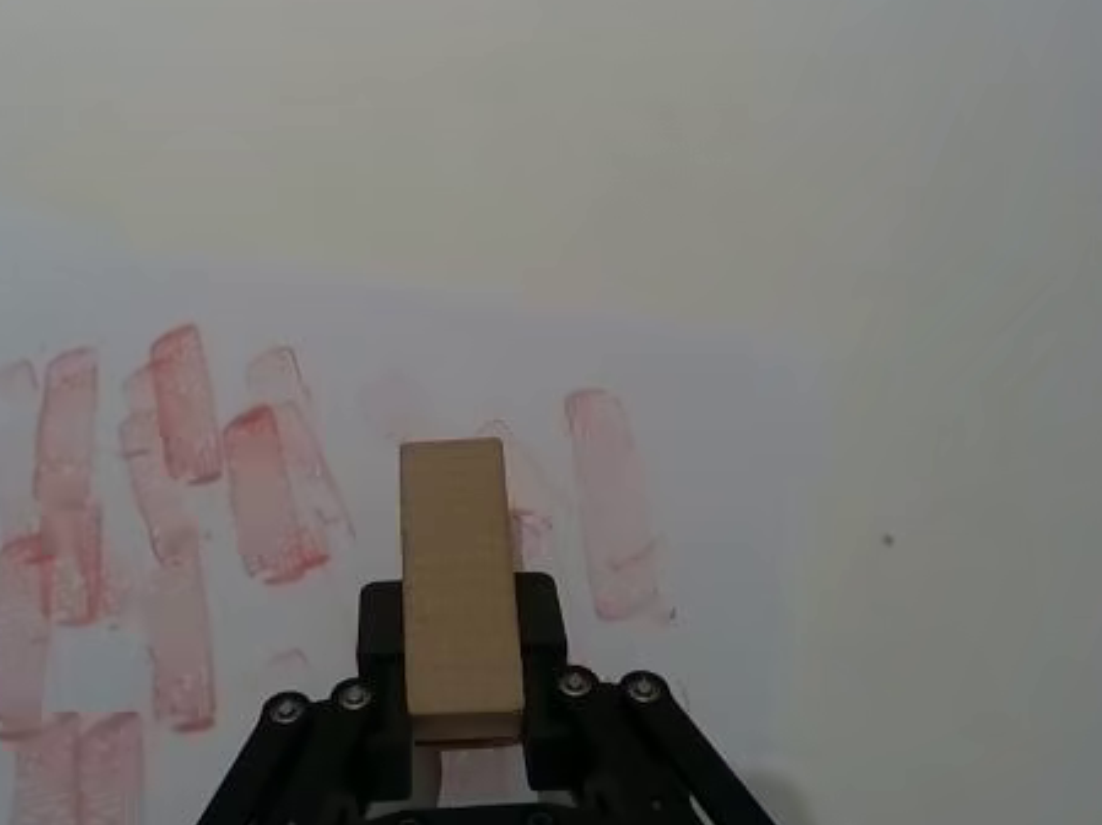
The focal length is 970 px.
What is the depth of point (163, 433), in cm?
22.2
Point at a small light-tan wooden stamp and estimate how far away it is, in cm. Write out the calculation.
Location: (460, 590)
Endpoints: (455, 441), (466, 743)
Size in pixels = sqrt((466 - 455)^2 + (743 - 441)^2) = 302 px
Actual size: about 4.8 cm
Distance = focal length * actual size / size in pixels = 970 * 4.8 / 302 = 15.4 cm
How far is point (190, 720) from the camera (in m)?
0.188
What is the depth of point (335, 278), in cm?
24.0
